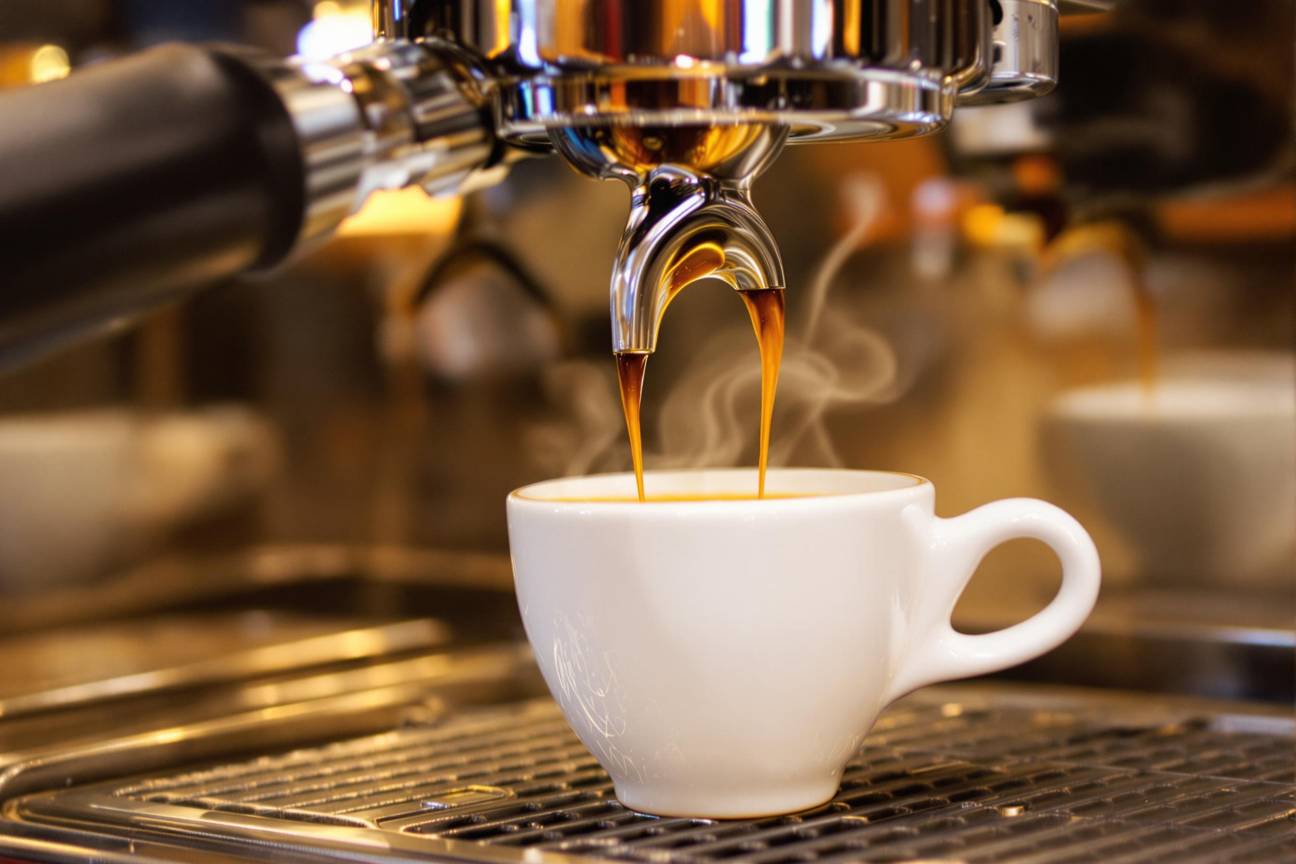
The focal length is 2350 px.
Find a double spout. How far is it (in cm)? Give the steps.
Location: (680, 215)
Opposite edges: (652, 350), (688, 127)
Span in pixels = sqrt((688 - 652)^2 + (350 - 127)^2) = 226 px
Actual span ≈ 3.3 cm
Depth = focal length * actual span / span in pixels = 2350 * 3.3 / 226 = 34.3 cm
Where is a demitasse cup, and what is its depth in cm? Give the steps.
Location: (762, 619)
Opposite edges: (534, 645), (1094, 583)
Span in pixels = sqrt((1094 - 534)^2 + (645 - 583)^2) = 563 px
Actual span ≈ 8.3 cm
Depth = focal length * actual span / span in pixels = 2350 * 8.3 / 563 = 34.6 cm
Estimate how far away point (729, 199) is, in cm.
34.4
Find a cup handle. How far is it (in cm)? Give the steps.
Location: (955, 575)
Opposite edges: (888, 700), (1075, 521)
Span in pixels = sqrt((1075 - 888)^2 + (700 - 521)^2) = 259 px
Actual span ≈ 4.0 cm
Depth = focal length * actual span / span in pixels = 2350 * 4.0 / 259 = 36.3 cm
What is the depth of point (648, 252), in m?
0.339
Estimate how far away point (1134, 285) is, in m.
0.445
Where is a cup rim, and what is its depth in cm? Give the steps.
Location: (722, 503)
Opposite edges: (508, 495), (932, 483)
Span in pixels = sqrt((932 - 508)^2 + (495 - 483)^2) = 424 px
Actual span ≈ 6.5 cm
Depth = focal length * actual span / span in pixels = 2350 * 6.5 / 424 = 36.0 cm
